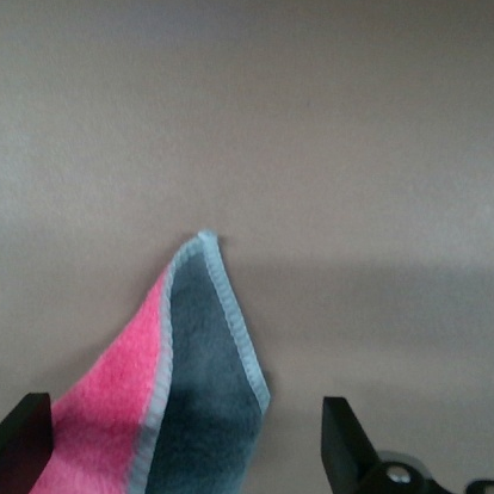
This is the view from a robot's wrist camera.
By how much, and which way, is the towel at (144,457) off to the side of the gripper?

Left: 1.2 cm

